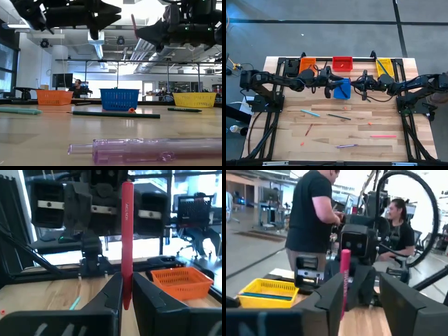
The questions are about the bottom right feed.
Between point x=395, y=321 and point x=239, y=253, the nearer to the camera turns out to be point x=395, y=321.
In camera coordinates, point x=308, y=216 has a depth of 3.6 feet.
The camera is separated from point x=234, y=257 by 9.6 feet.
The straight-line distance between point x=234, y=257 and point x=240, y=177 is 10.0 feet.
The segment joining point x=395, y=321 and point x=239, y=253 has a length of 11.8 feet.
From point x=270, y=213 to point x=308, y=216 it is 14.8 feet.
